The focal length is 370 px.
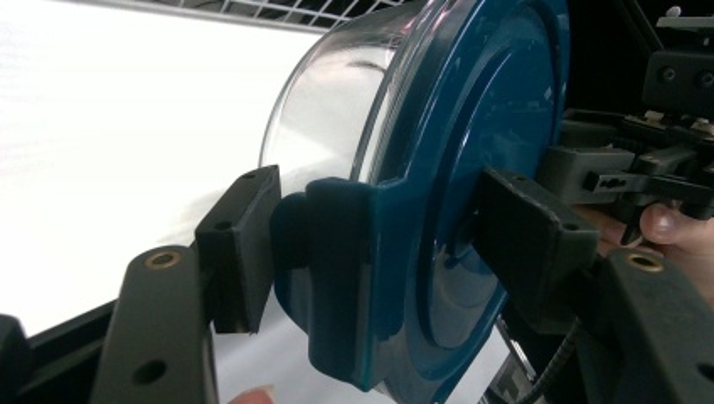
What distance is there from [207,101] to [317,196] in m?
0.382

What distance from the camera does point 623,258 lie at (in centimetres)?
7.3

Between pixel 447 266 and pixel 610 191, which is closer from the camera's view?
pixel 447 266

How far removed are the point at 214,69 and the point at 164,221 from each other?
19.6 centimetres

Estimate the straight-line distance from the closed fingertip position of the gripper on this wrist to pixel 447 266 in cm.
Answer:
2.7

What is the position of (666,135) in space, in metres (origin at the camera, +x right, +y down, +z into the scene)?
(0.160, -0.035, 0.188)

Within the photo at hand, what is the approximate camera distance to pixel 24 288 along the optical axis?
25.6cm

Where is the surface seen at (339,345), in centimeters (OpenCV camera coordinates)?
(-0.5, 3.6, 9.2)

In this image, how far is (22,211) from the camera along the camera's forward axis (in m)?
0.272

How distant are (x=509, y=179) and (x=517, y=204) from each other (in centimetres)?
1.2

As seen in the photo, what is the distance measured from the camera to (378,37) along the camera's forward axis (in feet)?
0.400

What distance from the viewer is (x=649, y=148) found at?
0.626 feet

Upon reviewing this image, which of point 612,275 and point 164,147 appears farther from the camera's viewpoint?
point 164,147

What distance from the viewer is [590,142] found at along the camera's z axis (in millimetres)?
210

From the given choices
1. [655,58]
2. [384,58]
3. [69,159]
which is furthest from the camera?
[69,159]

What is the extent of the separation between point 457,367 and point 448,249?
0.243 ft

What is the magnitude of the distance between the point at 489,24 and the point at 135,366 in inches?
4.04

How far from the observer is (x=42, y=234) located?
27.4 centimetres

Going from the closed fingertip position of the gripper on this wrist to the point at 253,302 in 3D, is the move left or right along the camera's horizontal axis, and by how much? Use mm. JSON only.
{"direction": "left", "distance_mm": 33}

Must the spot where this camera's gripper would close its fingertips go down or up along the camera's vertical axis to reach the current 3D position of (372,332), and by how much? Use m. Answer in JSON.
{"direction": "down", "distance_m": 0.029}

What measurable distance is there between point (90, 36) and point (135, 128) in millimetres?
104

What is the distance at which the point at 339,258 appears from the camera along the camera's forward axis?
8.6 centimetres

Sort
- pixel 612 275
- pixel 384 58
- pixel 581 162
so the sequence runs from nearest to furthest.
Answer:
pixel 612 275, pixel 384 58, pixel 581 162

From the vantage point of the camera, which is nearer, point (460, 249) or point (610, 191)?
point (460, 249)

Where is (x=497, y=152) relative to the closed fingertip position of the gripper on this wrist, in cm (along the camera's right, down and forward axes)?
(3.8, -1.9, 1.4)

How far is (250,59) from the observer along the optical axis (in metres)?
0.457

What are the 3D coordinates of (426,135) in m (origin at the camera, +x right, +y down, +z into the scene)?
(0.016, -0.015, 0.085)
